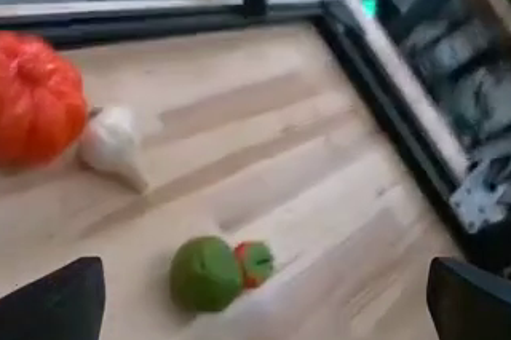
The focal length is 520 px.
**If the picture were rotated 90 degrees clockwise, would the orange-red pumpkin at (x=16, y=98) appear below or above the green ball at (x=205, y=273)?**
Above.

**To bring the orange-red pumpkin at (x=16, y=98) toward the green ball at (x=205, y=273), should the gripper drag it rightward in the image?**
Yes.

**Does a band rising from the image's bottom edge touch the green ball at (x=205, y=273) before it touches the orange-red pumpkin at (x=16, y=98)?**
Yes.

